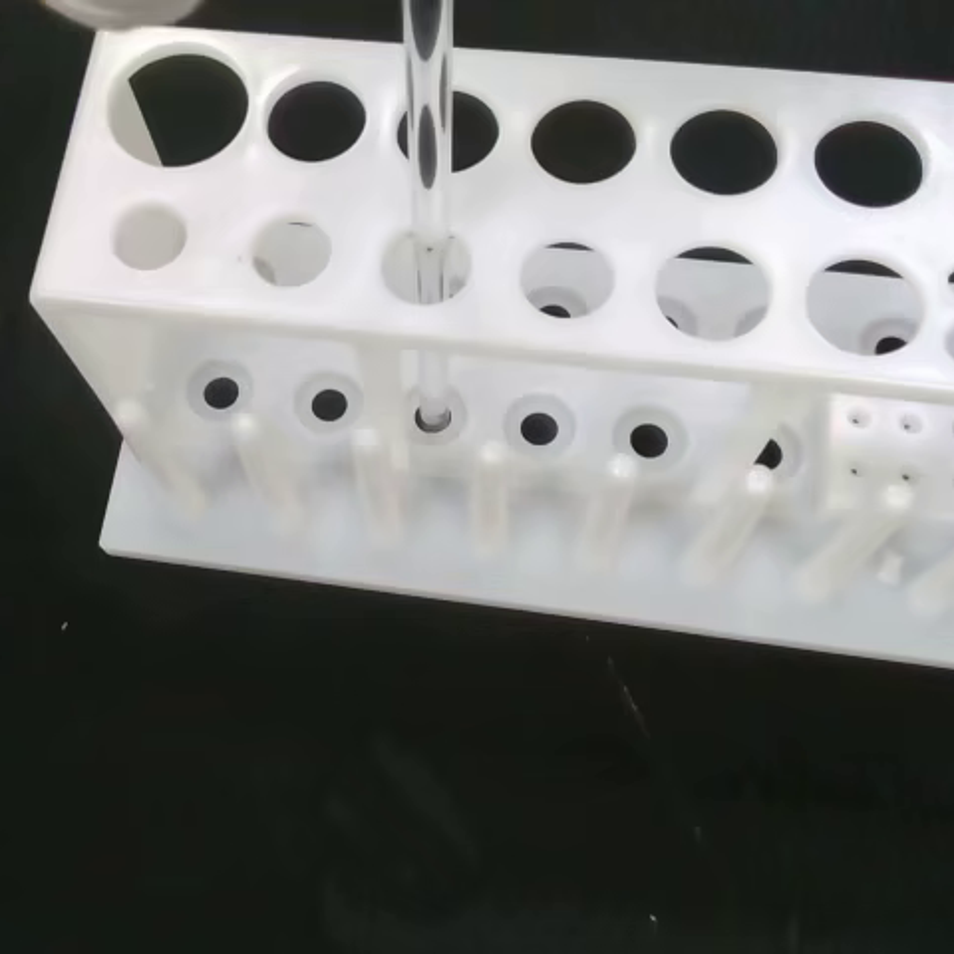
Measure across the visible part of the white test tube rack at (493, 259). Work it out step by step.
Actual size ≈ 13.1 cm
Opposite edges: (482, 602), (556, 57)
Size in the image = √((556 - 482)² + (602 - 57)²) = 550 px
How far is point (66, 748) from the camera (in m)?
0.31
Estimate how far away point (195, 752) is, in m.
0.30
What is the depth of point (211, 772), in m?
0.30
